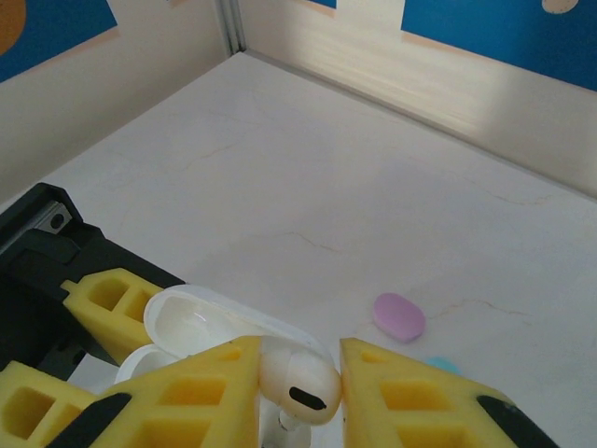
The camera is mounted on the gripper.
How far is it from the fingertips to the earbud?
0.3 inches.
